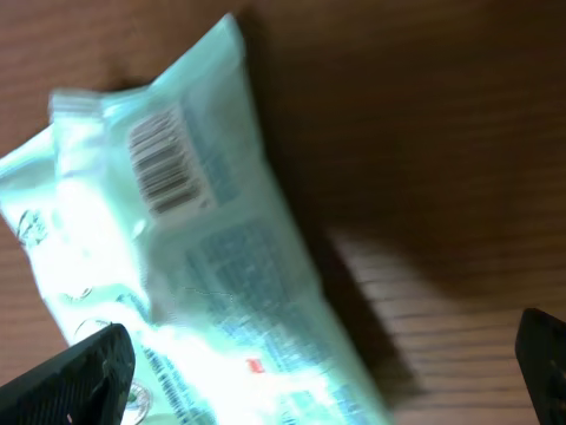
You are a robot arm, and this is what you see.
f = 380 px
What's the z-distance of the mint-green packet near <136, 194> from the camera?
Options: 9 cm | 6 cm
9 cm

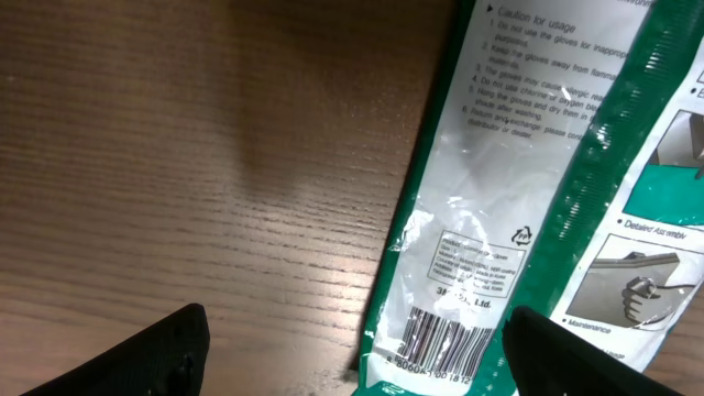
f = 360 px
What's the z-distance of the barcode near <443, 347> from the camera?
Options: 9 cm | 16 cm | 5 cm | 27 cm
16 cm

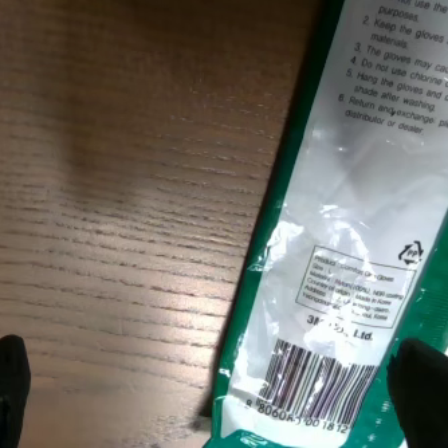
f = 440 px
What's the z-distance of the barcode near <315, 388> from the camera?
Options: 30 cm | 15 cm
15 cm

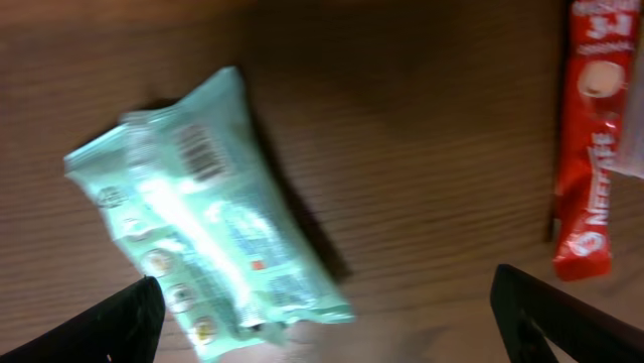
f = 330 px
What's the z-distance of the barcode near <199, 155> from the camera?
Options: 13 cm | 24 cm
13 cm

